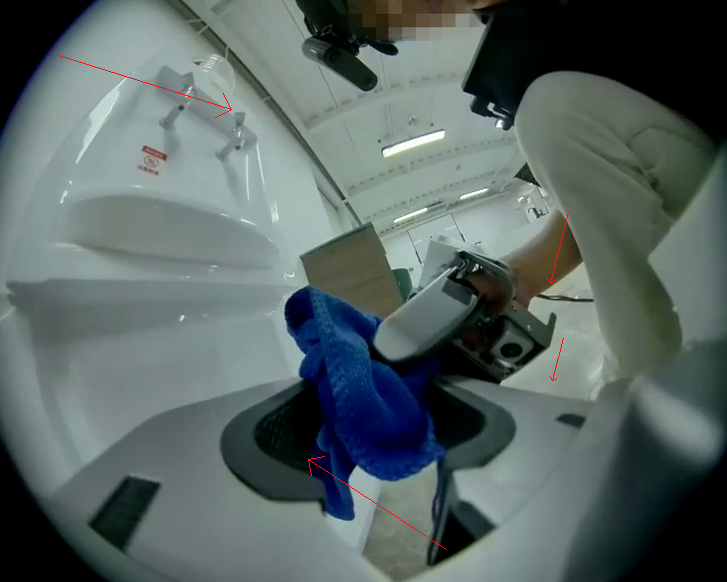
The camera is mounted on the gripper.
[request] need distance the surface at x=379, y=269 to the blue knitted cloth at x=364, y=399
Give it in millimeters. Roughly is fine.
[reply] 830 mm
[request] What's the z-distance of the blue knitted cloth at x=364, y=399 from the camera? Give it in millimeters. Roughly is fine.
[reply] 69 mm
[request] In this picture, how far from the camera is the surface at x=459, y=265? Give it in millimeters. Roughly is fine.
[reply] 135 mm
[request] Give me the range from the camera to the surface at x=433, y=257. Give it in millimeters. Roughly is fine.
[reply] 158 mm
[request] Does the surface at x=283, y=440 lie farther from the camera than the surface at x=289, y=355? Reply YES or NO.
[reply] NO
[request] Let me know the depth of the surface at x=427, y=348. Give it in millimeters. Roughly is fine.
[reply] 79 mm
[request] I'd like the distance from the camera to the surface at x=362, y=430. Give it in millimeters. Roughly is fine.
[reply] 66 mm
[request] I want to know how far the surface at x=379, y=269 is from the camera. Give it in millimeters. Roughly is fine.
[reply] 882 mm
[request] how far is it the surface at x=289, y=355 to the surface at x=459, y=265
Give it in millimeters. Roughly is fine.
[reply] 251 mm
